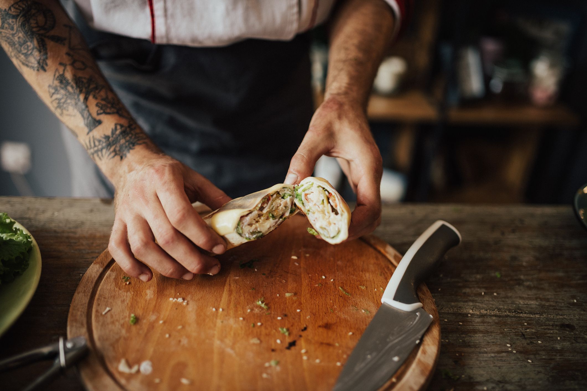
Input: need width of the white knife handle at pixel (419, 264)
Measure in cm. No need to be exact. Just the number.
Output: 3
Input: Is it the wrap sandwich at pixel (253, 215) or the dark grey apron that's farther from the camera?
Output: dark grey apron
Input: 6.7 centimetres wide hole, the wrap sandwich at pixel (253, 215) pass or not
Return a boolean.
Output: True
Input: Work out how far the wrap sandwich at pixel (253, 215) is from the white knife handle at pixel (419, 264). Measure in cm. No need to be exact. Just the number.
Output: 18
